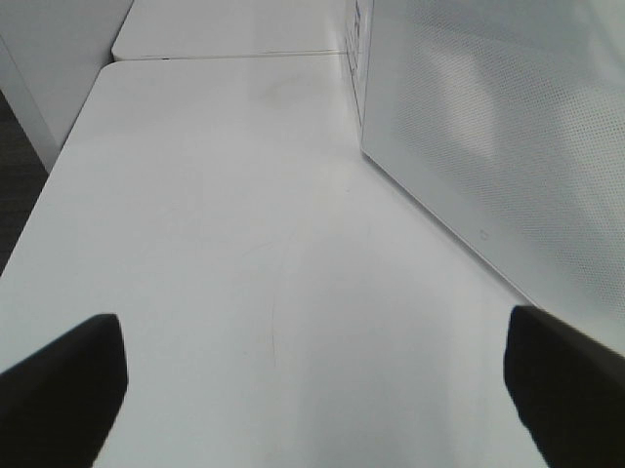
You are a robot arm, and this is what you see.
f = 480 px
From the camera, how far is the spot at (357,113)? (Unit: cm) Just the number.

59.9

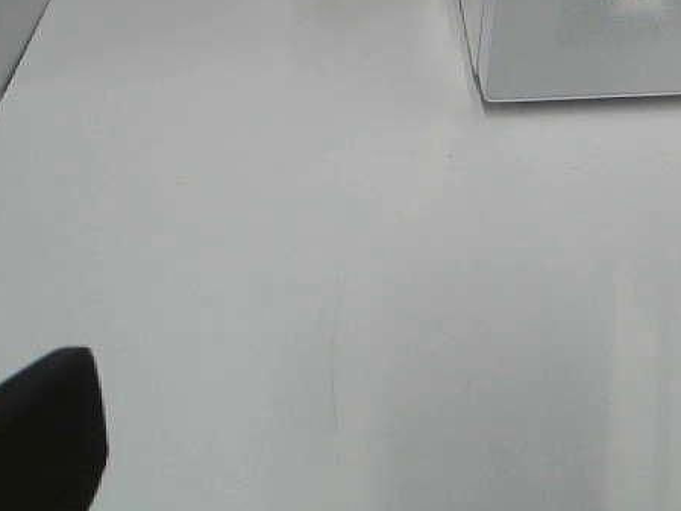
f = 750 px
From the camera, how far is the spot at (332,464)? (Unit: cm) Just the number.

37.8

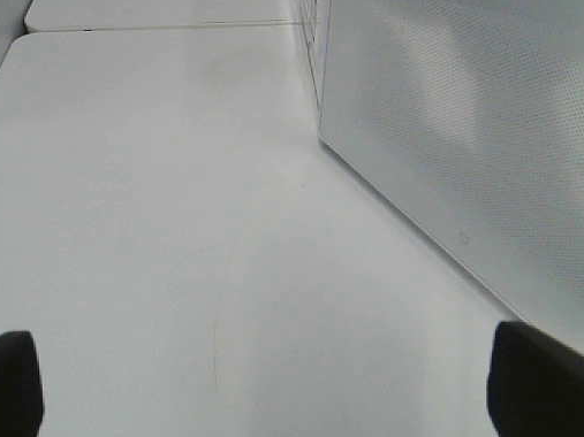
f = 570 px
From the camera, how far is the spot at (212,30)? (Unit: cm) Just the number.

69.7

